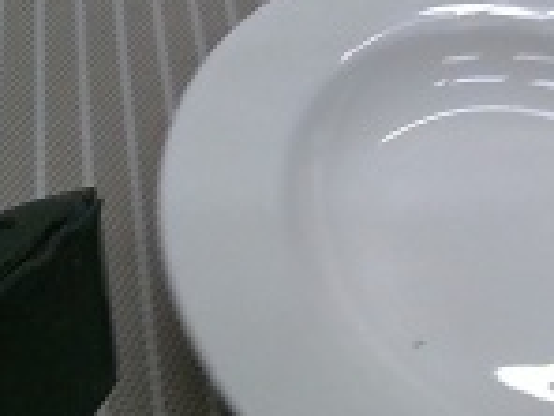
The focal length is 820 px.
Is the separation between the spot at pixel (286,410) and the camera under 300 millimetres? Yes
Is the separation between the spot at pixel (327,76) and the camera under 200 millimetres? No
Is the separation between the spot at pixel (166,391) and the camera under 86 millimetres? No
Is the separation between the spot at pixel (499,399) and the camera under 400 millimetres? Yes
